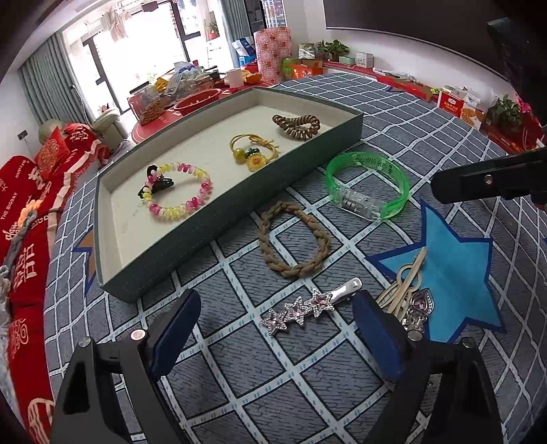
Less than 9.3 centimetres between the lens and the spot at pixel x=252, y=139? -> No.
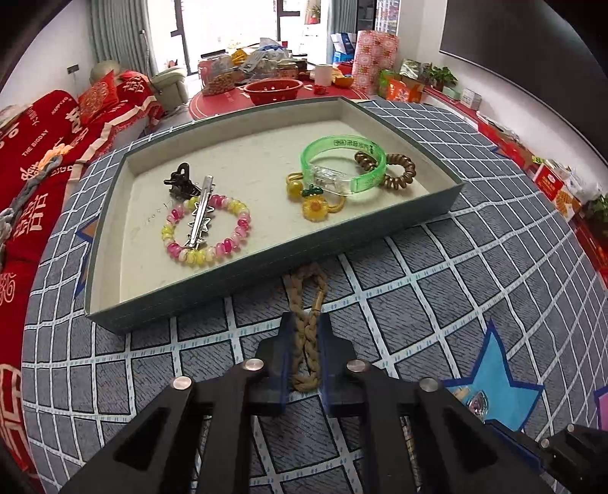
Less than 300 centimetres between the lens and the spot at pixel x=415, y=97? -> Yes.
